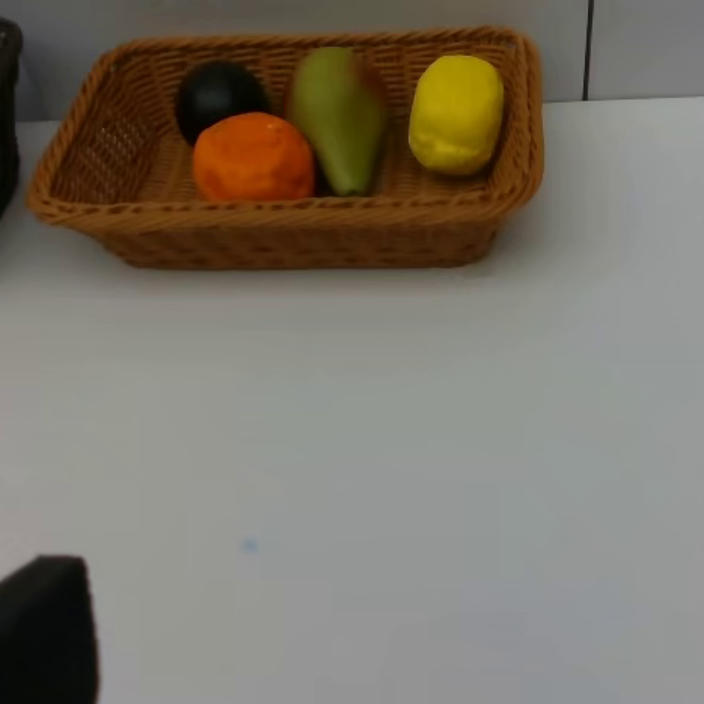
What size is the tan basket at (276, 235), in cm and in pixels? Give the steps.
Actual span ≈ 29.3 cm
Edges: (43, 157), (543, 145)
Span in the image = sqrt((543 - 43)^2 + (157 - 145)^2) = 500 px
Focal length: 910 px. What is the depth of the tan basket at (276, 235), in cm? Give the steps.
Distance = focal length * actual span / span in the image = 910 * 29.3 / 500 = 53.3 cm
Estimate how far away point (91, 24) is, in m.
0.642
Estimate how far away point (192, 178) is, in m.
0.621
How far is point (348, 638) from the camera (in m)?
0.399
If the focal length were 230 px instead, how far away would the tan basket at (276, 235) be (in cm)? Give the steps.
Distance = focal length * actual span / span in the image = 230 * 29.3 / 500 = 13.5 cm
